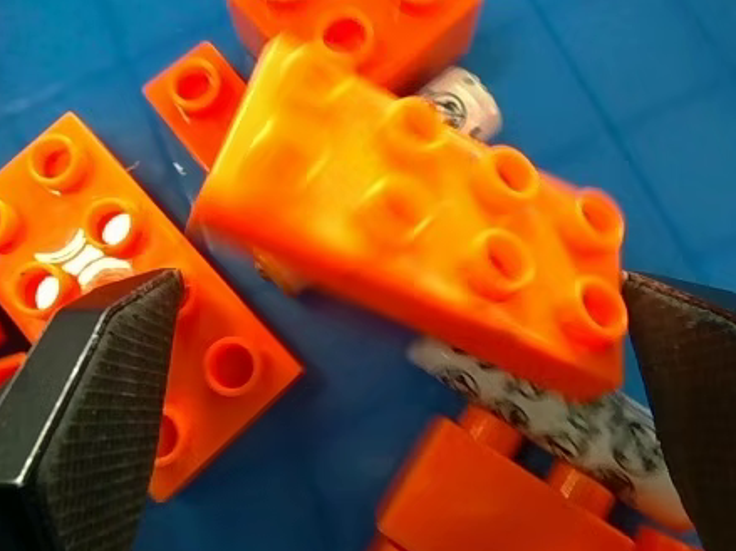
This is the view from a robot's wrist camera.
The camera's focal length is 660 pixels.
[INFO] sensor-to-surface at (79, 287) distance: 101 millimeters.
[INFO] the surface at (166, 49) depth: 125 millimeters.
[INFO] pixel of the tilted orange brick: (416, 216)
